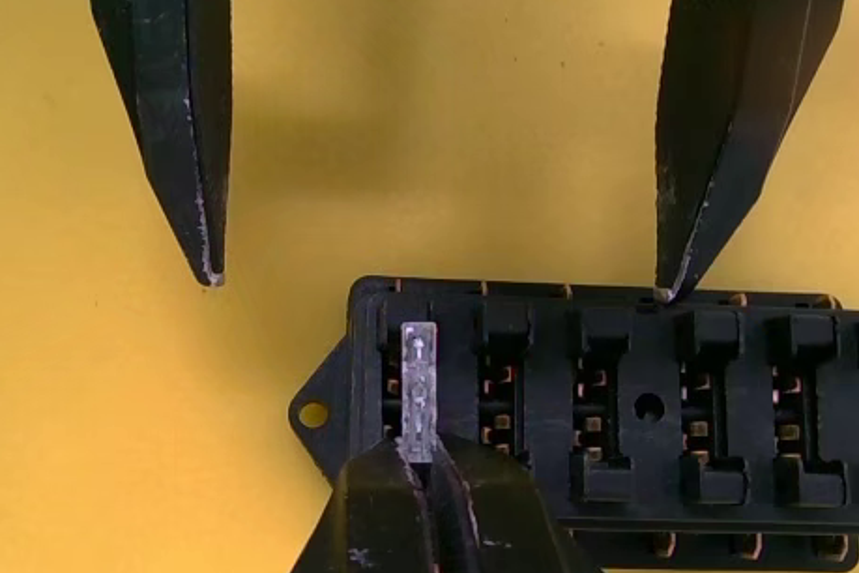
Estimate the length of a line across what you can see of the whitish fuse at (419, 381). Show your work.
Physical size ≈ 2.0 cm
Edge pixels: (419, 323), (419, 461)
Size in pixels = 461 - 323 = 138 px
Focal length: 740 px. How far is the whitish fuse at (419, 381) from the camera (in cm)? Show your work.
Distance from the camera = focal length · physical size / size in pixels = 740 · 2.0 / 138 = 10.7 cm
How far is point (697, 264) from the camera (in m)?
0.11
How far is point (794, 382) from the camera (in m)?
0.11
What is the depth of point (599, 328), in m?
0.10
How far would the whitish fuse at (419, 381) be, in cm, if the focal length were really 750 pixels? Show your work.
Distance from the camera = focal length · physical size / size in pixels = 750 · 2.0 / 138 = 10.9 cm
